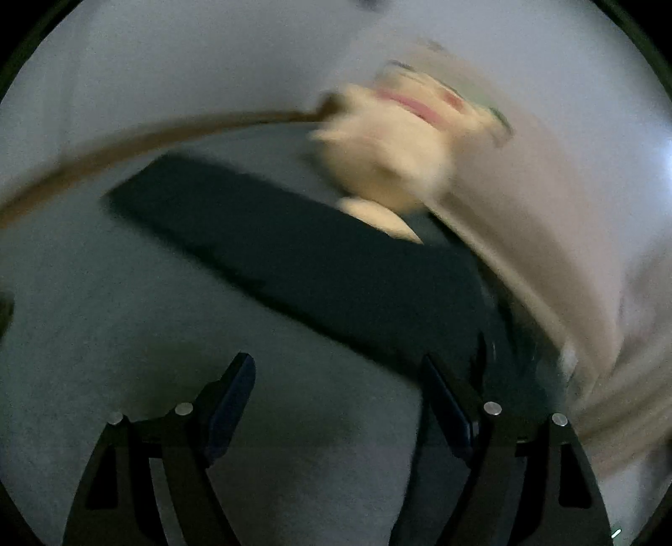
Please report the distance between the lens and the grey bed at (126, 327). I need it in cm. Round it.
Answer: The grey bed at (126, 327) appears at a camera distance of 13 centimetres.
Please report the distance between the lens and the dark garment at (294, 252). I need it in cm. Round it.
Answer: The dark garment at (294, 252) appears at a camera distance of 23 centimetres.
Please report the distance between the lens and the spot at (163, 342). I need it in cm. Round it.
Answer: The spot at (163, 342) appears at a camera distance of 14 centimetres.
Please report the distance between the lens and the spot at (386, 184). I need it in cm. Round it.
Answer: The spot at (386, 184) appears at a camera distance of 35 centimetres.
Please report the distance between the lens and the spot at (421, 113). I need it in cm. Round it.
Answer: The spot at (421, 113) appears at a camera distance of 35 centimetres.
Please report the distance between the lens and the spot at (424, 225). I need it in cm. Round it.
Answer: The spot at (424, 225) appears at a camera distance of 52 centimetres.
